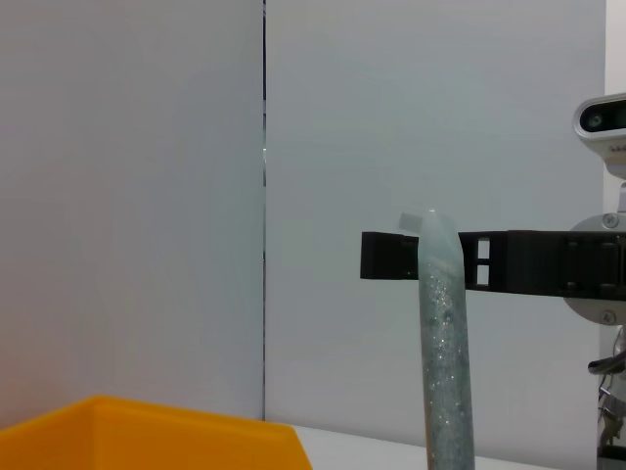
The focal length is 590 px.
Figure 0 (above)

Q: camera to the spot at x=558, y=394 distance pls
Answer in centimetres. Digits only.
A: 65.9
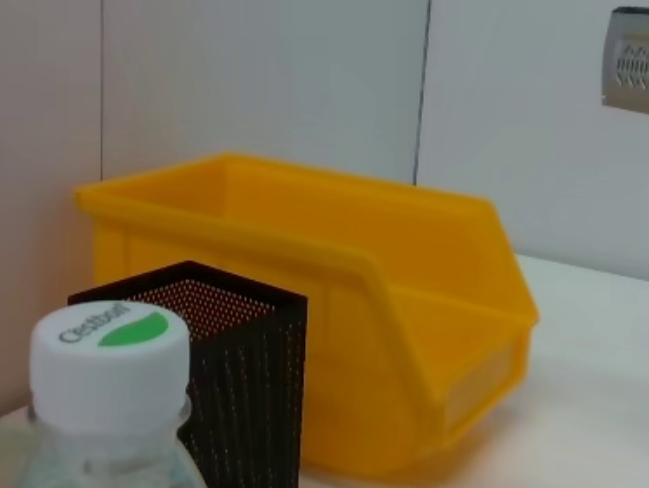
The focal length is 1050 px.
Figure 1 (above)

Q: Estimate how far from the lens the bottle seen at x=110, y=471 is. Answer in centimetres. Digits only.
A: 21.5
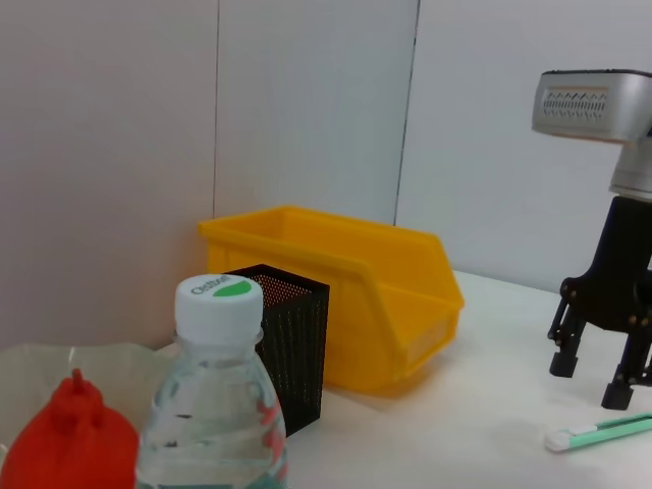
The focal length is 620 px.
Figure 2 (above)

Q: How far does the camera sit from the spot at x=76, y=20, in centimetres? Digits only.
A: 46.5
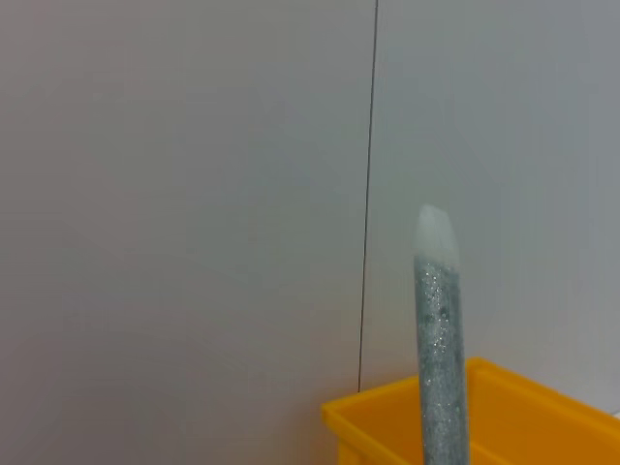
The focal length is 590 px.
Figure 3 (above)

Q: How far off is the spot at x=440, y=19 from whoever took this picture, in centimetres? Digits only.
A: 38.4
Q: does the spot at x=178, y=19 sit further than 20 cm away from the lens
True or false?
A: true
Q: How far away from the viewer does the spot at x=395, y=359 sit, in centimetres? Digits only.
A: 41.7
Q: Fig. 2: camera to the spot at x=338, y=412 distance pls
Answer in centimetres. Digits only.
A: 49.9
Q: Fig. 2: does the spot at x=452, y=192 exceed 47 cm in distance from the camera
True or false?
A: true
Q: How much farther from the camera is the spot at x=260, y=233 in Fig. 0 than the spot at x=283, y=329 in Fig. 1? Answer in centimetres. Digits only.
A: 35.5
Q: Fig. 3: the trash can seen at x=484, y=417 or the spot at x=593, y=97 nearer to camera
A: trash can seen at x=484, y=417
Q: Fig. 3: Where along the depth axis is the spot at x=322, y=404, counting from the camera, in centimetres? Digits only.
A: 38.6
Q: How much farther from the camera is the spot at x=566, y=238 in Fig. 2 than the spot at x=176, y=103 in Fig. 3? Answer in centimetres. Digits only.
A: 54.7
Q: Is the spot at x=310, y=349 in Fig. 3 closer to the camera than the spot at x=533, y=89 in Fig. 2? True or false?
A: true
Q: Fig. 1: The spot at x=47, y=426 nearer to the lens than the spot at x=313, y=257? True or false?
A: true
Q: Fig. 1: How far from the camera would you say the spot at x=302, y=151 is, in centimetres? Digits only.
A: 79.9
